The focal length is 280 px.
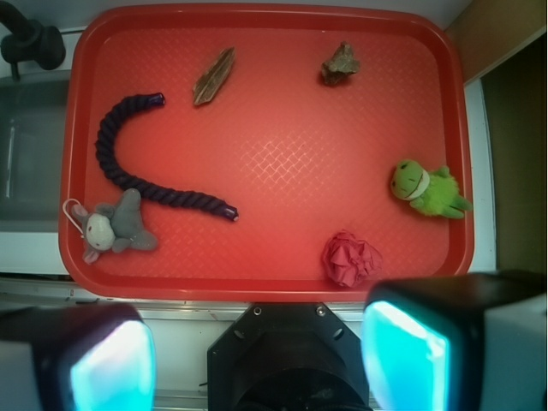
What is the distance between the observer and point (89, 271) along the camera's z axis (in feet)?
0.834

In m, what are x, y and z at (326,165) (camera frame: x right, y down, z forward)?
(0.063, -0.042, 0.267)

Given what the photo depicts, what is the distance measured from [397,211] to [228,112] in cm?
18.8

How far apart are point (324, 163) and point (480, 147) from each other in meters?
0.167

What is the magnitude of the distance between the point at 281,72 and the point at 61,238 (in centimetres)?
26.2

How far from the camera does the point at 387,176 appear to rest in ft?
0.872

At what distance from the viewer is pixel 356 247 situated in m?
0.236

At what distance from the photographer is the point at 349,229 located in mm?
262

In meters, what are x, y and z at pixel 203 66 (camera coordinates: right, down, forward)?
(-0.057, -0.143, 0.277)

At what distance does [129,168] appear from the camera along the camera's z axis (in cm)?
27.0

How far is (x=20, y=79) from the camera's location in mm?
283

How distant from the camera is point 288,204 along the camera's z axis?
26.4 cm

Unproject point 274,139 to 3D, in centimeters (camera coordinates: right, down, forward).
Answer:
(1.3, -6.7, 27.0)

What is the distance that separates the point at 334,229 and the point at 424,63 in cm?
19.5

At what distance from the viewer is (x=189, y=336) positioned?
26.1cm

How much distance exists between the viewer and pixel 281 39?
0.910 ft

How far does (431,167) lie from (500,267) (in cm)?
12.6

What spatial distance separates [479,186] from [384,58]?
0.528 feet
